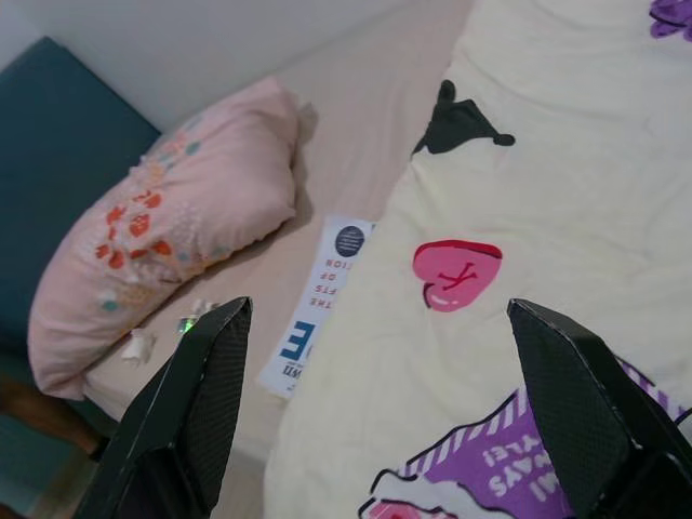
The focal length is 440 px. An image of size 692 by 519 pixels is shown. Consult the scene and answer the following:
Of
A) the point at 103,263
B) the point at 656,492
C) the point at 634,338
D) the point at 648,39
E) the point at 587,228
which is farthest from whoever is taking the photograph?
the point at 103,263

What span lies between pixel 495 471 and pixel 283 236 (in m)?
0.51

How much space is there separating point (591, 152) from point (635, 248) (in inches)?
3.73

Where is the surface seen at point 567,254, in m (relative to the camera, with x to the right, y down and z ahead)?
(0.142, 0.001, 0.280)

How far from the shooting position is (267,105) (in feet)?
2.56

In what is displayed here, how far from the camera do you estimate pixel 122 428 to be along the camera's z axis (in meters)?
0.07

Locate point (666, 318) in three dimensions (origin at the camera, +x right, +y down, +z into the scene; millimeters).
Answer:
(166, 34, 225)

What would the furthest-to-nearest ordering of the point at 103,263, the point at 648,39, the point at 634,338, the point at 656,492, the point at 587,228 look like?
1. the point at 103,263
2. the point at 648,39
3. the point at 587,228
4. the point at 634,338
5. the point at 656,492

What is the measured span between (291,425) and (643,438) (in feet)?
0.99

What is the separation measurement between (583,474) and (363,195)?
54.3cm

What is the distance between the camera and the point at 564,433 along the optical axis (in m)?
0.09

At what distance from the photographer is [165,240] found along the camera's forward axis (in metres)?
0.70

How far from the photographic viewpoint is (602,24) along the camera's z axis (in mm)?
402

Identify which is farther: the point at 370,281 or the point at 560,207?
the point at 370,281

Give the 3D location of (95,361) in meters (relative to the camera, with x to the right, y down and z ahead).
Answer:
(-0.485, 0.212, 0.844)

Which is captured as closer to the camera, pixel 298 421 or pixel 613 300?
pixel 613 300

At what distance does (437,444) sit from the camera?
25.4 cm

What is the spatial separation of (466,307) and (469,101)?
249 millimetres

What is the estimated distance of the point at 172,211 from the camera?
686 millimetres

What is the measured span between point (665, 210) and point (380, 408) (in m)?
0.21

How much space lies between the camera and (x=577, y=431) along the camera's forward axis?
8.2 centimetres

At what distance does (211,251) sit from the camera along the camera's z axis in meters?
0.70

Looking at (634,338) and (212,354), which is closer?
(212,354)
